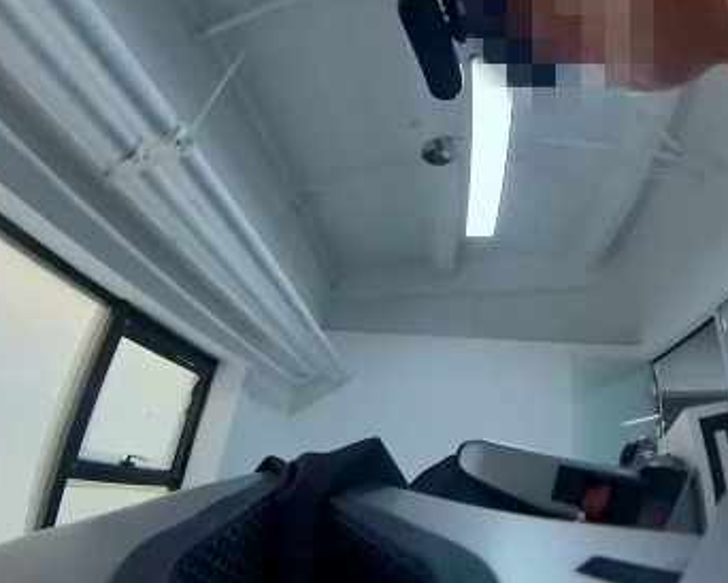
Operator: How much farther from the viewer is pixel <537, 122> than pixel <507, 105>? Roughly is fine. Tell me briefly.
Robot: 2 feet more distance.
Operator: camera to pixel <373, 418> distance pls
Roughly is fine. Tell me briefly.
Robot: Depth: 9 feet.
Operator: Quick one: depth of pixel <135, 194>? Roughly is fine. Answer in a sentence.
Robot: The depth is 3 feet.
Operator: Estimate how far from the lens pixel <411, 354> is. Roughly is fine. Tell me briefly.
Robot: About 10 feet.
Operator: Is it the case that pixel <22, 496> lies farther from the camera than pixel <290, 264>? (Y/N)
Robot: N.
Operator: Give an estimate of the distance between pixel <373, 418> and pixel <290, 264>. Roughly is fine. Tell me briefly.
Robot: 5 feet or so.
